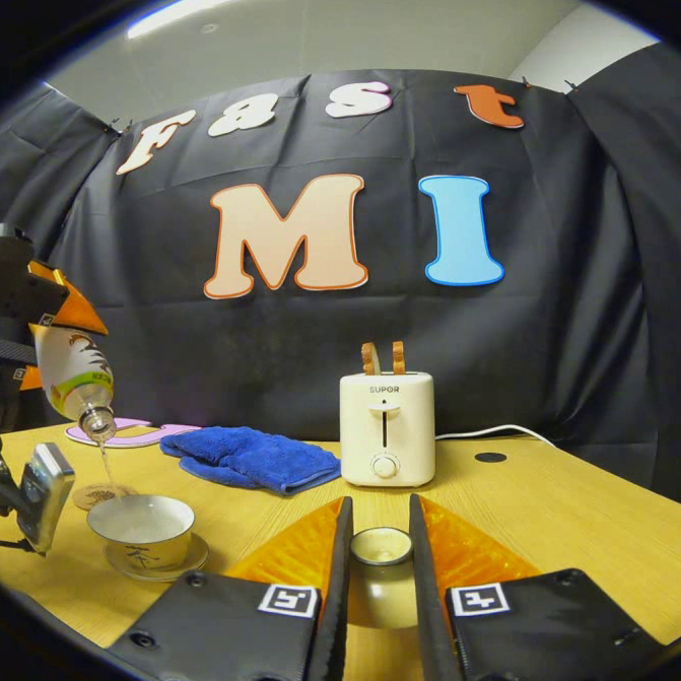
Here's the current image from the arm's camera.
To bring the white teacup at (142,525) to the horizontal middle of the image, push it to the right.
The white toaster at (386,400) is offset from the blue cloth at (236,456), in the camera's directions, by 24.4 cm right, 11.9 cm up and 5.3 cm back.
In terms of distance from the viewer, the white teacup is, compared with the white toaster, closer.
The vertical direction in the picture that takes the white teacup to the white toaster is up.
